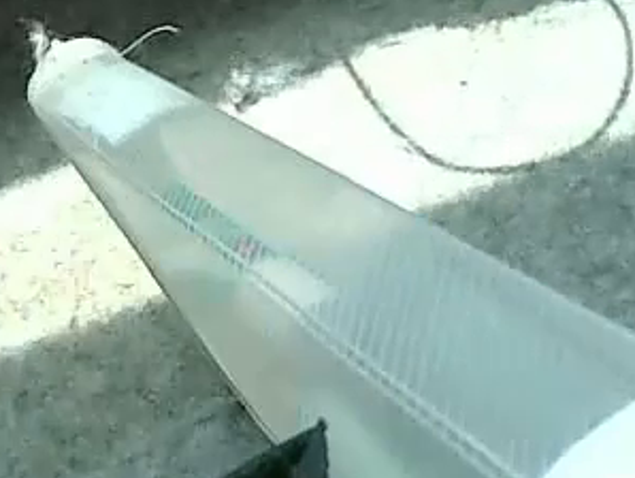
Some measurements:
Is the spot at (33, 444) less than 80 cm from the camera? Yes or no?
Yes.
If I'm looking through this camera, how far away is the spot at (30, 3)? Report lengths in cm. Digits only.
38.6
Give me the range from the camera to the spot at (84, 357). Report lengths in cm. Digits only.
32.3
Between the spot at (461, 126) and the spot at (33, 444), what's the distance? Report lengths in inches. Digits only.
7.1
